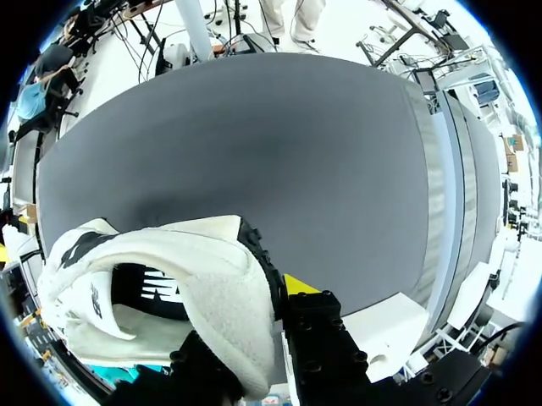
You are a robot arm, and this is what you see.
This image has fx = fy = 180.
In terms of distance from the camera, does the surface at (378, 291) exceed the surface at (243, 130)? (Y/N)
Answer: Y.
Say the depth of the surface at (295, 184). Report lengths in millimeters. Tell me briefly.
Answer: Somewhere near 336 mm.
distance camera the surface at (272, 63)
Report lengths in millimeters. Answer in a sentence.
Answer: It's 309 mm away.
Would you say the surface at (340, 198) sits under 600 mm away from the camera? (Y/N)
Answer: Y.
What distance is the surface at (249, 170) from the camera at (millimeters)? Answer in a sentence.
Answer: I'd estimate 327 mm.
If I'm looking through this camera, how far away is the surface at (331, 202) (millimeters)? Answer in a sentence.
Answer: It's about 346 mm away.
